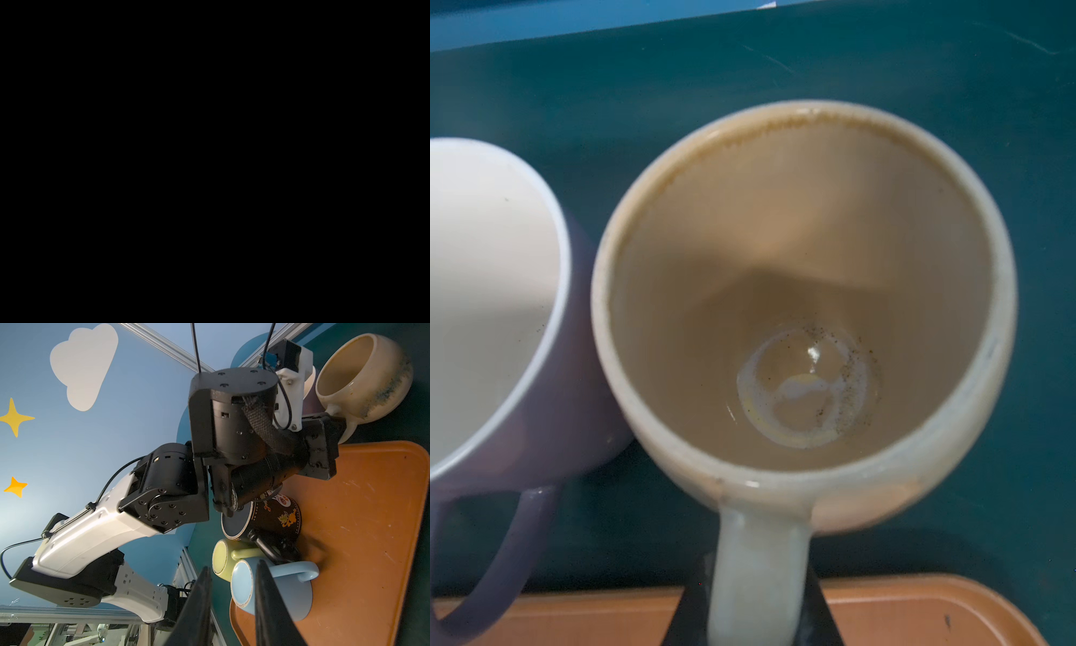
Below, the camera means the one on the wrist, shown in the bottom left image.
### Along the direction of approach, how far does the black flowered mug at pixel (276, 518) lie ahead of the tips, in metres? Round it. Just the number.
0.18

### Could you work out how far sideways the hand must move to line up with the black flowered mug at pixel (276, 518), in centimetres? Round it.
right: 9

